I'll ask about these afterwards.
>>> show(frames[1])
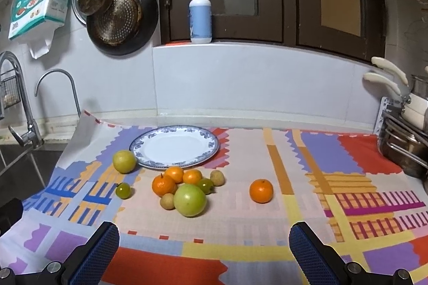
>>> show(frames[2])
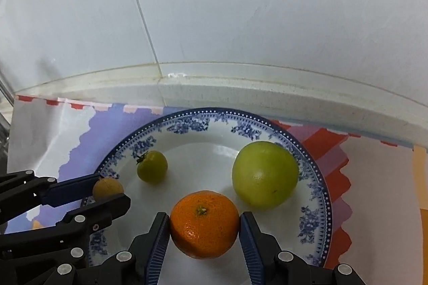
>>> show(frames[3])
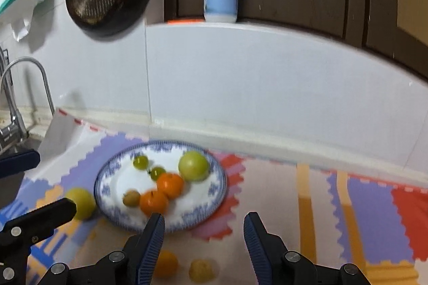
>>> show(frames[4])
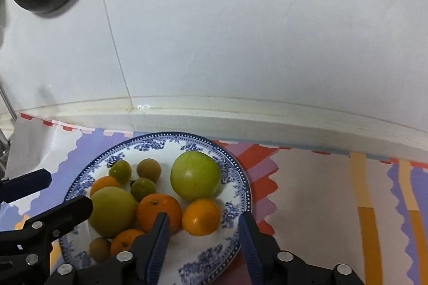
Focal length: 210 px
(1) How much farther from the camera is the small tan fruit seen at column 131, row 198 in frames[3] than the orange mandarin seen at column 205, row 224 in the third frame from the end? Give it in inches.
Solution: 7.0 inches
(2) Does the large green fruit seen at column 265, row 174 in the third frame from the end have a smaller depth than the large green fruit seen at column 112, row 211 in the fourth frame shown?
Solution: yep
